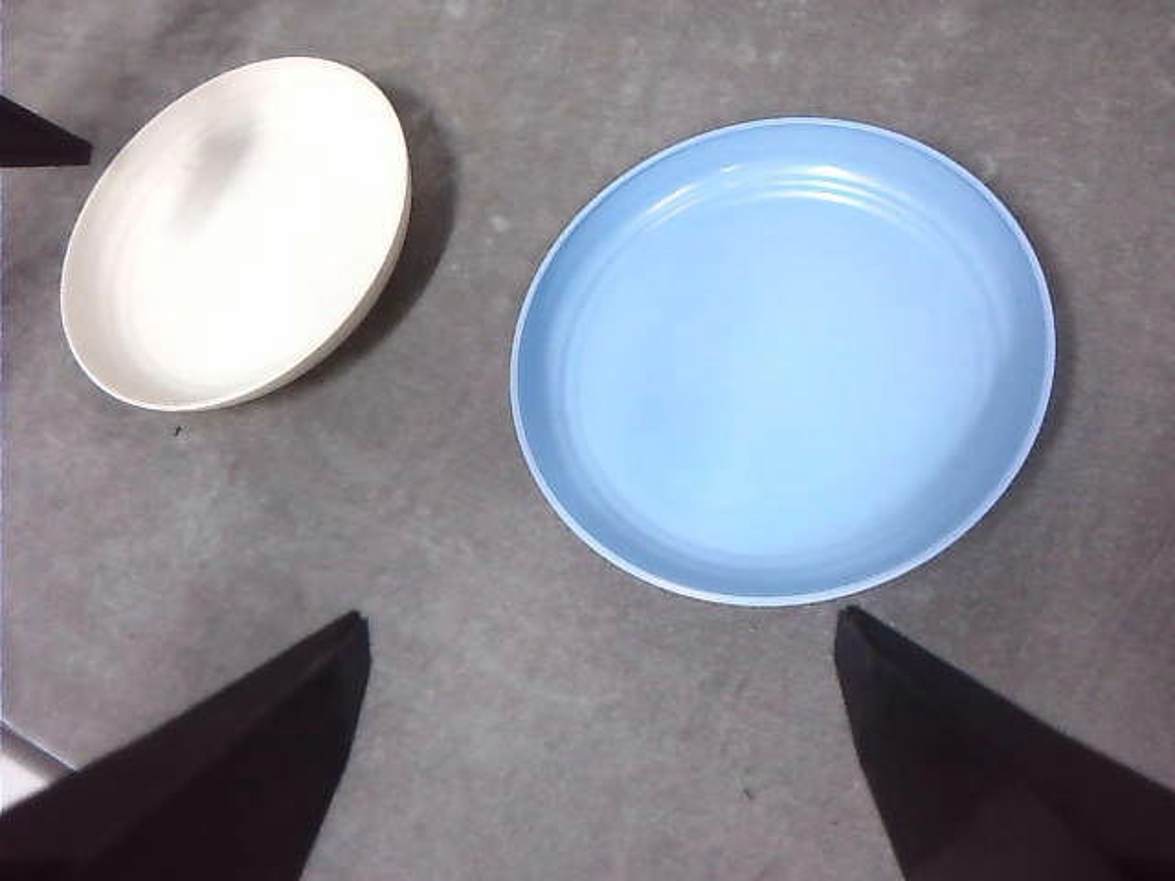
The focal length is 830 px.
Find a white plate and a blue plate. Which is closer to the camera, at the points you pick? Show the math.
White plate: at (235, 228), depth ≈ 43.5 cm
Blue plate: at (788, 358), depth ≈ 32.7 cm
Comparison: 32.7 < 43.5
Closer to the camera: blue plate
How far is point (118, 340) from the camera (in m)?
0.418
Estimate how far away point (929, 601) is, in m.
0.289
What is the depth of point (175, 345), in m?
0.416
